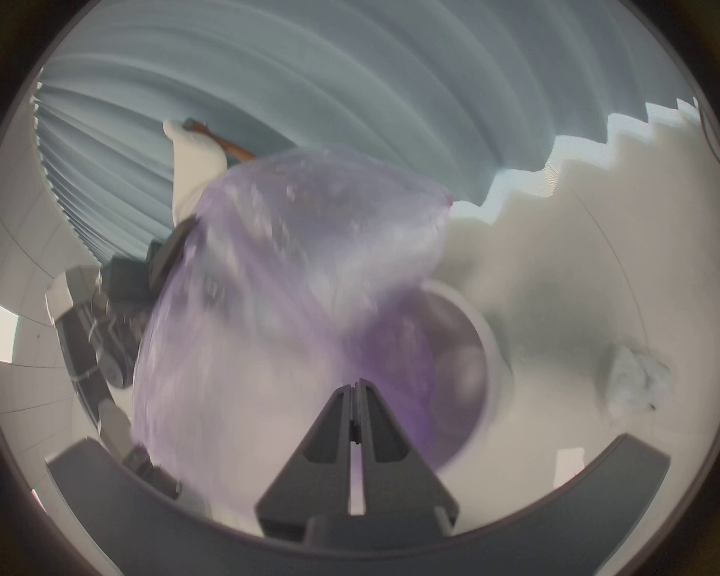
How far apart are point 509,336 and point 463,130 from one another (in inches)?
17.21

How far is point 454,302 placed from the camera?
16.4 cm

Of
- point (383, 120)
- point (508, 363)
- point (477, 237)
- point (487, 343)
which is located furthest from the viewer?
point (477, 237)

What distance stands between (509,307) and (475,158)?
34.2 cm

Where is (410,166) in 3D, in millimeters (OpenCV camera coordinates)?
(131, -326, 455)

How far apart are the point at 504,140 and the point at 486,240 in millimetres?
239

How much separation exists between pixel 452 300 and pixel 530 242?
1.052 ft

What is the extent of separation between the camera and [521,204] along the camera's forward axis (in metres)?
0.354

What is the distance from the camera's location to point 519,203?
1.177 feet

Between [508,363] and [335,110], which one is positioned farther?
[335,110]

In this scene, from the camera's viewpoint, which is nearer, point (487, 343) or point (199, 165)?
point (487, 343)

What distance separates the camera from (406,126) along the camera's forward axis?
1.053ft

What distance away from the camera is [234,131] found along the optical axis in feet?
1.156

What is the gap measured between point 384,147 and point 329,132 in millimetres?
143

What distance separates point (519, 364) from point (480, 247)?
0.899ft

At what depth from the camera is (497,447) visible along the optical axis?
0.216m

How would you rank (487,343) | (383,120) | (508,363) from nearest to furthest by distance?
(487,343), (508,363), (383,120)

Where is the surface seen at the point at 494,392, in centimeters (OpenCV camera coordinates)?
(9.0, 6.9, 10.5)

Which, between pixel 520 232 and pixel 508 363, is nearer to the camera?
pixel 508 363

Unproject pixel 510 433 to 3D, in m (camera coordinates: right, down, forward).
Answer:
(0.236, 0.227, 0.213)

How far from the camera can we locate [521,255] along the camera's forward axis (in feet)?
1.061

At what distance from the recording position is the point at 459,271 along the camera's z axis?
43.4 cm

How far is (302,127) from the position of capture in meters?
0.344
